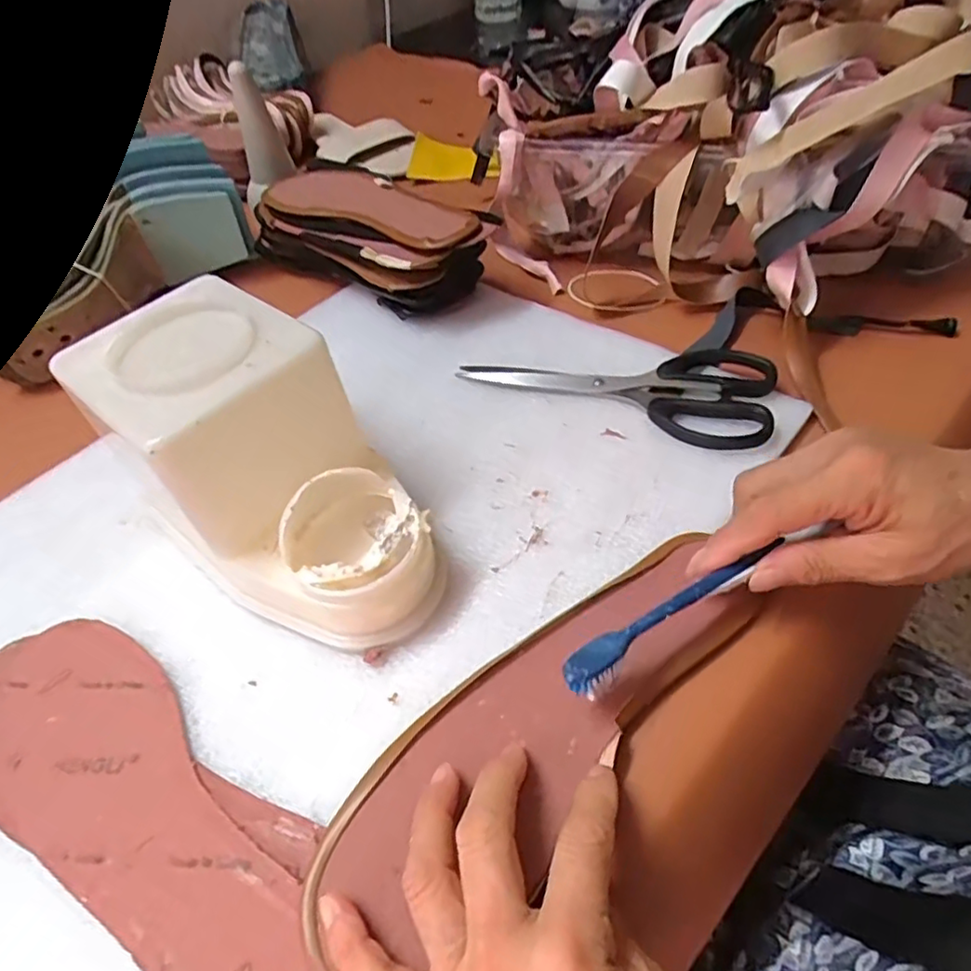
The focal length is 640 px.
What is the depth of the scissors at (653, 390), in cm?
41.5
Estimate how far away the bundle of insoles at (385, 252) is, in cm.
51.6
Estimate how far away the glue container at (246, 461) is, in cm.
32.3
